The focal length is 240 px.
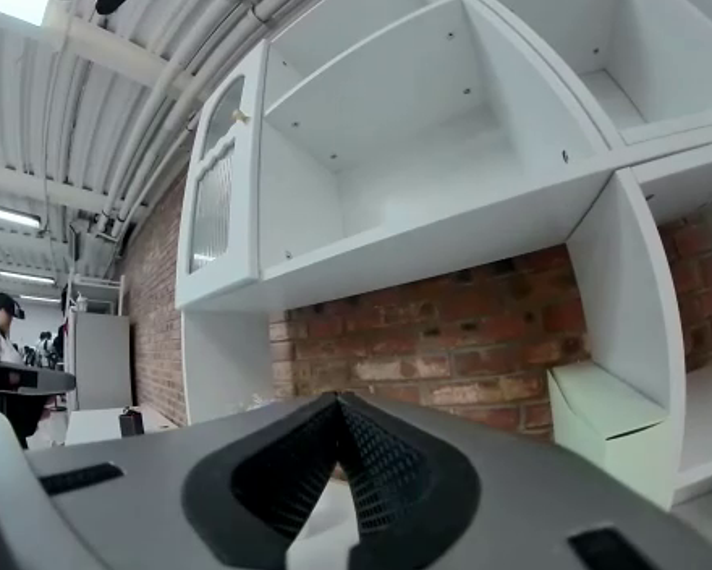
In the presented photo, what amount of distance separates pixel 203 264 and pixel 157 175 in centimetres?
189.4

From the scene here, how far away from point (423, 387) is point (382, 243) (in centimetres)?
38.3

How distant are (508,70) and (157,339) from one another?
2.098 metres

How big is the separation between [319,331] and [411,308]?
0.265 metres

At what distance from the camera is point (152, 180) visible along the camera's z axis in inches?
60.04

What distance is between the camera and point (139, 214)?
2.113 metres

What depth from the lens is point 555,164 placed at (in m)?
0.233

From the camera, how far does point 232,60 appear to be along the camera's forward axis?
98.4cm

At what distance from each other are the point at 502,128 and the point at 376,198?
0.303 metres

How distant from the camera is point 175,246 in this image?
137.5 centimetres

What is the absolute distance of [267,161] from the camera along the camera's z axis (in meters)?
0.386

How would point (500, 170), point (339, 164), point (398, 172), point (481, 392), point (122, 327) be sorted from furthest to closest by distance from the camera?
1. point (122, 327)
2. point (339, 164)
3. point (398, 172)
4. point (481, 392)
5. point (500, 170)

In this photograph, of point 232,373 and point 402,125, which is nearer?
point 402,125

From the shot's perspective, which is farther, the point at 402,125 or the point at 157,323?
the point at 157,323

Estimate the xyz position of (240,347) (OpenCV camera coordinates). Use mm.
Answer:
(-292, 162, 575)

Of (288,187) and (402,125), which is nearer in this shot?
(288,187)

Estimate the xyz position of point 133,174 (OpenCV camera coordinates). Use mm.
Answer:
(-2244, -1108, 1774)

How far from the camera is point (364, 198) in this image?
0.545m

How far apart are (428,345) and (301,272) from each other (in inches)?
13.01

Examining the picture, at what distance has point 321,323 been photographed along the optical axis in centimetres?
66.1

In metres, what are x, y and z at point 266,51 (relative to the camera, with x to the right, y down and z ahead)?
(-0.218, -0.588, 0.440)

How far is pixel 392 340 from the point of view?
0.552 m

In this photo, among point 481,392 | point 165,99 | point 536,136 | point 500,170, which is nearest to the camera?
point 536,136
